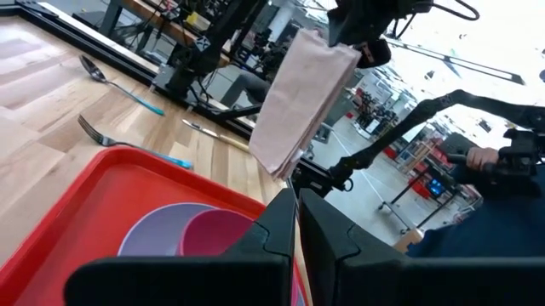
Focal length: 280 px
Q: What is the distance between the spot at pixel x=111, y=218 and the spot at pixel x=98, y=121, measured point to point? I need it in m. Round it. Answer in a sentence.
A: The Euclidean distance from the spot at pixel x=111, y=218 to the spot at pixel x=98, y=121 measures 0.23 m.
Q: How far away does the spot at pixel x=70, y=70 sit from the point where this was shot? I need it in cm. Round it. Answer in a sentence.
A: In this image, the depth of the spot at pixel x=70, y=70 is roughly 58 cm.
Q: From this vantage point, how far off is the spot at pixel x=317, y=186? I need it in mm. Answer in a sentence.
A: Looking through the camera, the spot at pixel x=317, y=186 is about 949 mm away.
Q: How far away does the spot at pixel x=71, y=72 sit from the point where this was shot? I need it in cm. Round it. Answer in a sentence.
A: The range from the camera to the spot at pixel x=71, y=72 is 57 cm.
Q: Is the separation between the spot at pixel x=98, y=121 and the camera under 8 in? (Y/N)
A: N
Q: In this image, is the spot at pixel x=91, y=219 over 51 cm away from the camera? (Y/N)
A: N
